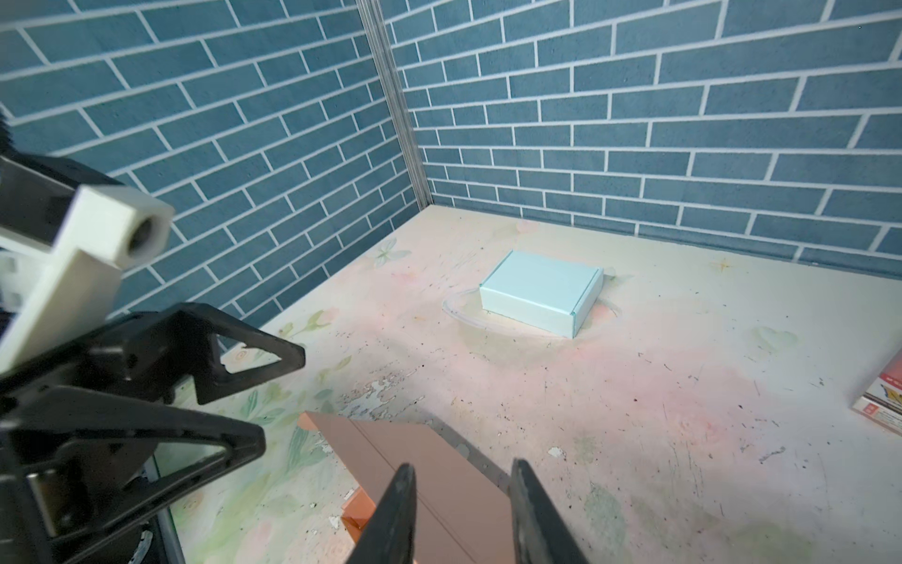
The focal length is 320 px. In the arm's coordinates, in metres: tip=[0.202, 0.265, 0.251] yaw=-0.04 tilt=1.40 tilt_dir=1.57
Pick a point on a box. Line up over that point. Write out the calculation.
Box: pixel (540, 290)
Spot straight below the gripper: below the image
Gap right in the image ~ 0.078 m
Gap up in the image ~ 0.320 m
Image right, in the arm's axes = (cos(yaw), sin(yaw)) = (cos(-0.04), sin(-0.04)) = (0.999, -0.040)
Image up, in the arm's axes = (-sin(yaw), cos(yaw)) = (0.040, 0.999)
Move = gap right * image right + gap up * image up = 0.078 * (0.999, -0.040) + 0.320 * (0.040, 0.999) = (0.091, 0.317) m
New position = tip + move = (0.202, 0.265) + (0.091, 0.317) = (0.293, 0.582) m
Length of the move = sqrt(0.091**2 + 0.317**2) = 0.330 m
Lined up to begin with (within 0.02 m)? 0.330 >= 0.02, so no
